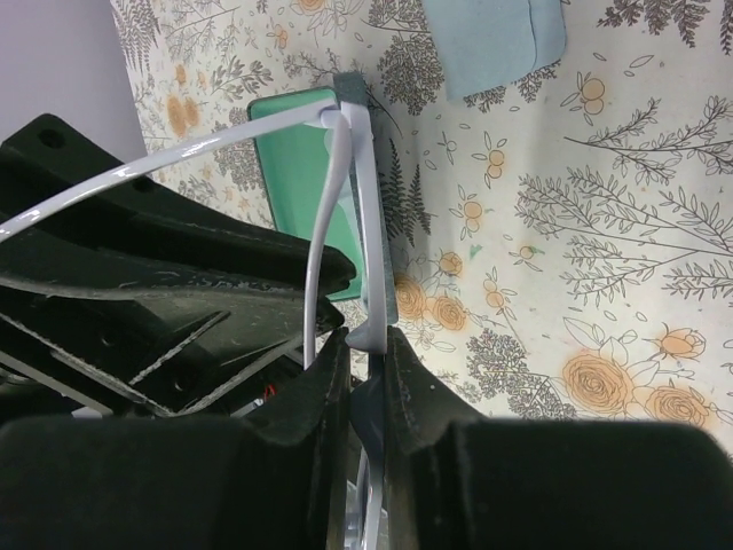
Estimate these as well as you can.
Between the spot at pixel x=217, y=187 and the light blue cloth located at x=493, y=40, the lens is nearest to the light blue cloth located at x=493, y=40.
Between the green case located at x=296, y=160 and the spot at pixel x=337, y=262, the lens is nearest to the spot at pixel x=337, y=262.
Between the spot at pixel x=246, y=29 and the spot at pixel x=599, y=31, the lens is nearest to the spot at pixel x=599, y=31.
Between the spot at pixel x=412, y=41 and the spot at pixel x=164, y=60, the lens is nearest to the spot at pixel x=412, y=41.
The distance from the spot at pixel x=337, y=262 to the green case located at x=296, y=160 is 0.21 meters.
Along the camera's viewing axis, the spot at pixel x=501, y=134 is 0.25 meters out.
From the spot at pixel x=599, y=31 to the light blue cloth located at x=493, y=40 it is 0.05 meters.
